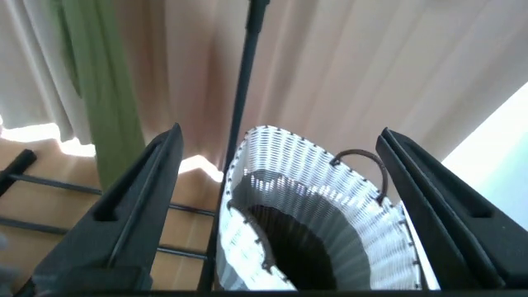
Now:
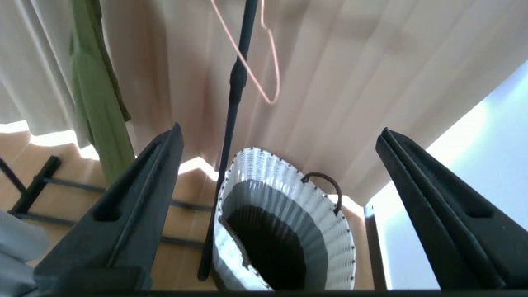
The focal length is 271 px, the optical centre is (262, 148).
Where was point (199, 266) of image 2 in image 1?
[198, 283]
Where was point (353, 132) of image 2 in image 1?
[383, 115]
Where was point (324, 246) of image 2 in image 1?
[362, 249]
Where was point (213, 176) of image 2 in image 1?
[216, 177]
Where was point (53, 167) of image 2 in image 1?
[25, 162]
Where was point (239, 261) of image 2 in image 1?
[258, 262]
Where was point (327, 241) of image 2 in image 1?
[366, 242]
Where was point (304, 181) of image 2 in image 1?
[334, 163]
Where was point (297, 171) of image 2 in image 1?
[325, 151]
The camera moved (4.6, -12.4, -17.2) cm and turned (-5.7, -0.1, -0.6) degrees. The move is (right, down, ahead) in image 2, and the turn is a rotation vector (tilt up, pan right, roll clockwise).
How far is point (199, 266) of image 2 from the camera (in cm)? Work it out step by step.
Match in image 1: (198, 283)
Lens distortion: small
Without the rotation = (198, 283) rotated by (5.7, 0.1, 0.6) degrees = (200, 250)
Shift in y = 250 - 266 = -16 px
Pixels from centre = 250 - 148 = 102 px
Depth = (focal length * move down - pixels from centre * move ahead) / shift = (271 * (-12.4) - 102 * (-17.2)) / (-16) = (-3360.4 - (-1754.4)) / (-16) = -1606 / (-16) = 100.4 cm
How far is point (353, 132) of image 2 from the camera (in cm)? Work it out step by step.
Match in image 1: (383, 115)
Lens distortion: small
Without the rotation = (383, 115) rotated by (5.7, 0.1, 0.6) degrees = (386, 88)
Shift in y = 88 - 132 = -44 px
Pixels from centre = 88 - 148 = -60 px
Depth = (focal length * move down - pixels from centre * move ahead) / shift = (271 * (-12.4) - (-60) * (-17.2)) / (-44) = (-3360.4 - 1032) / (-44) = -4392.4 / (-44) = 99.8 cm
